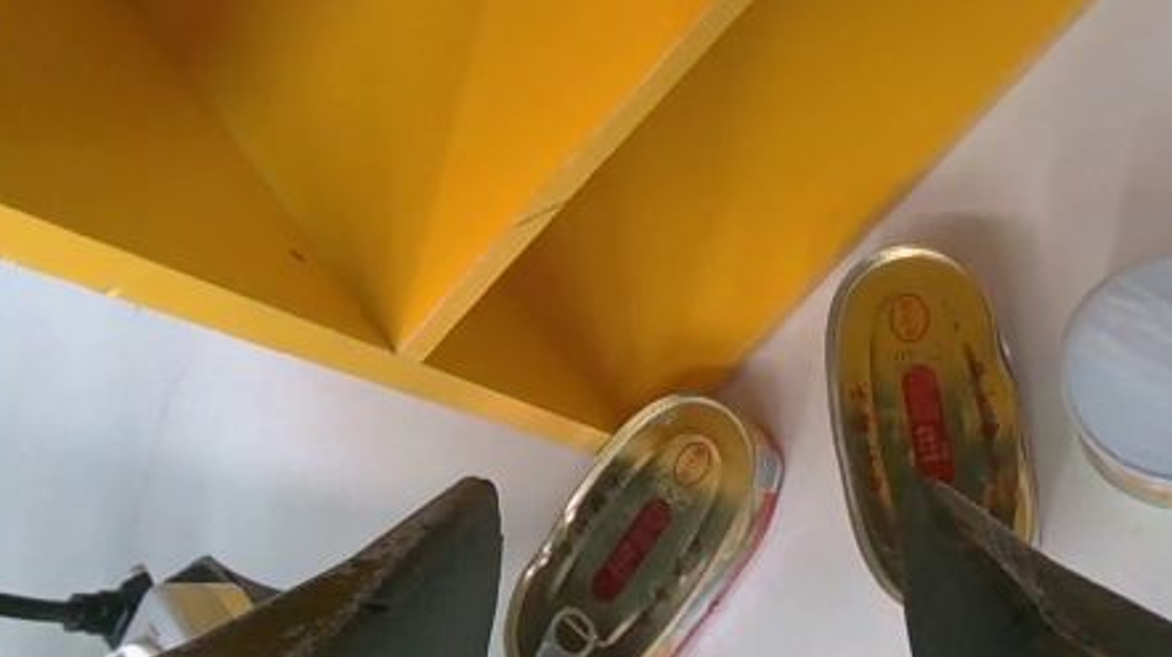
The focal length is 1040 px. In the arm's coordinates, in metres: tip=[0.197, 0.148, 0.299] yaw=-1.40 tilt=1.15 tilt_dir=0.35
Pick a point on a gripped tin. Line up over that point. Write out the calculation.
Gripped tin: pixel (926, 406)
Where the gripper would land: (973, 574)
Gap right in the image ≈ -0.009 m
Gap up in the image ≈ 0.064 m
Image right, in the arm's axes = (cos(yaw), sin(yaw)) = (cos(-1.40), sin(-1.40)) = (0.170, -0.985)
Image up, in the arm's axes = (-sin(yaw), cos(yaw)) = (0.985, 0.170)
Move = gap right × image right + gap up × image up = -0.009 × (0.170, -0.985) + 0.064 × (0.985, 0.170) = (0.062, 0.020) m
Target = tip + move = (0.197, 0.148) + (0.062, 0.020) = (0.259, 0.168) m
Distance to move = √(0.062² + 0.020²) = 0.065 m
Already lined up (within 0.02 m)? 0.065 ≥ 0.02, so no
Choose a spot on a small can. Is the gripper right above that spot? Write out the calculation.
Small can: pixel (661, 528)
Where the gripper would land: (973, 574)
Gap right in the image ≈ -0.121 m
Gap up in the image ≈ 0.020 m
Image right, in the arm's axes = (cos(yaw), sin(yaw)) = (cos(-1.40), sin(-1.40)) = (0.170, -0.985)
Image up, in the arm's axes = (-sin(yaw), cos(yaw)) = (0.985, 0.170)
Move = gap right × image right + gap up × image up = -0.121 × (0.170, -0.985) + 0.020 × (0.985, 0.170) = (-0.001, 0.123) m
Target = tip + move = (0.197, 0.148) + (-0.001, 0.123) = (0.196, 0.271) m
Distance to move = √((-0.001)² + 0.123²) = 0.123 m
Lined up (within 0.02 m)? 0.123 ≥ 0.02, so no
